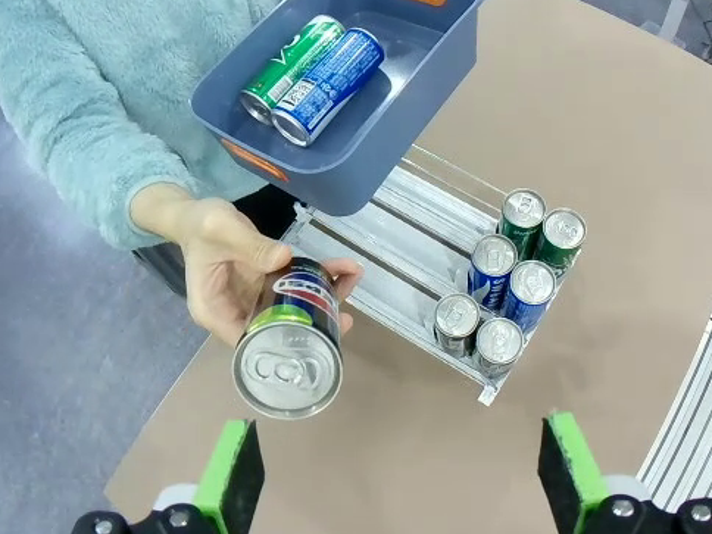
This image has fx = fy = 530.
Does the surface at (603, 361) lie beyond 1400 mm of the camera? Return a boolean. False
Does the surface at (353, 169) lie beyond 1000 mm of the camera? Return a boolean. False
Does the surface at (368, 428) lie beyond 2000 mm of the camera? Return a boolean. False
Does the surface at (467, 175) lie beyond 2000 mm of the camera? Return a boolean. False
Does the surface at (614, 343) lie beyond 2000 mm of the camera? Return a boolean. False
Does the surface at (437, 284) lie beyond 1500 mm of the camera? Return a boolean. False
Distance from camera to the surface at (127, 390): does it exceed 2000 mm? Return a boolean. False
